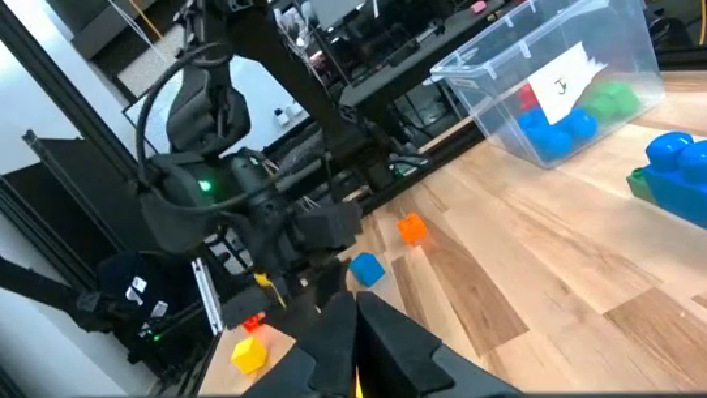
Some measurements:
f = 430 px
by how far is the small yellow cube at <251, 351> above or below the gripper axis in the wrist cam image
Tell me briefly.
About 10.3 inches down.
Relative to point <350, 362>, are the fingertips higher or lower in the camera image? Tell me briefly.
In the camera image, the fingertips appear higher than point <350, 362>.
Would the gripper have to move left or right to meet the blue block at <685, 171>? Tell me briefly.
Right, judging by the image.
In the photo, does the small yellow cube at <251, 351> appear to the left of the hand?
Yes.
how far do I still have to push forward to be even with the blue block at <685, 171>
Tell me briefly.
Around 7.5 inches forward.
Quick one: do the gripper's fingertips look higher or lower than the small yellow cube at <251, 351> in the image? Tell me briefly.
The gripper's fingertips are higher in the image.
